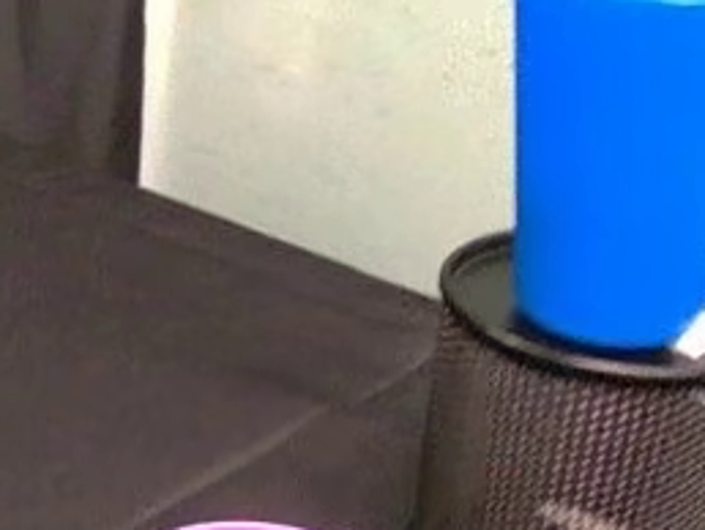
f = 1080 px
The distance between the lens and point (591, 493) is 0.265 metres.
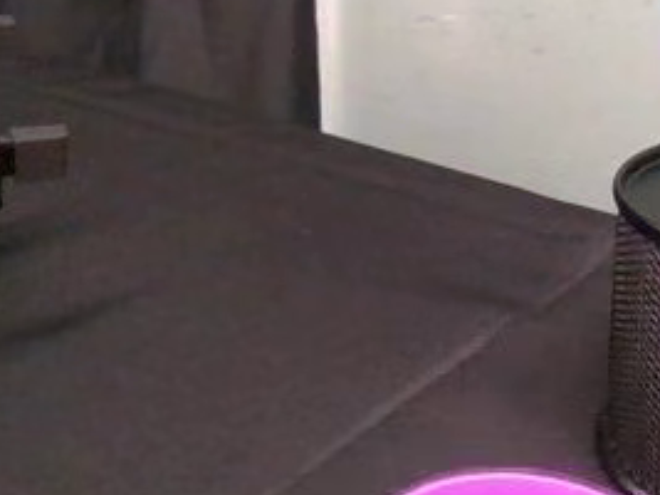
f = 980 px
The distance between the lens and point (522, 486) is 0.161 metres.
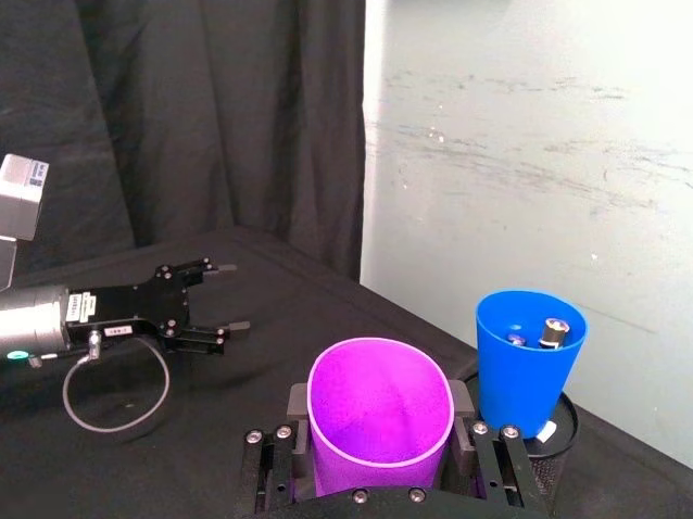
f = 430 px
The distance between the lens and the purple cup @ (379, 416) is 0.171 metres.
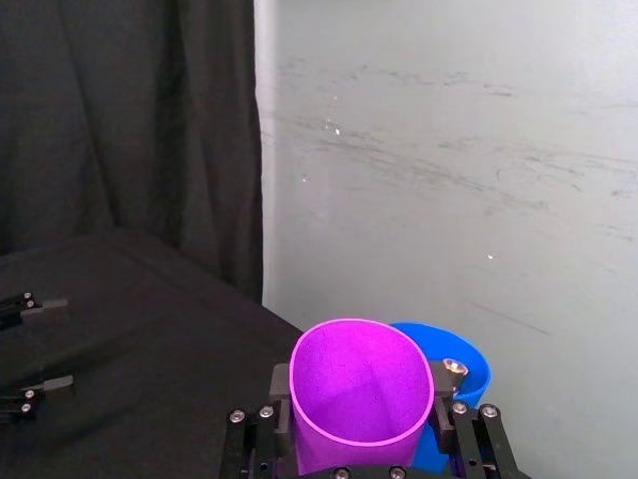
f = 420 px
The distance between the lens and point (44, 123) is 0.676 metres.
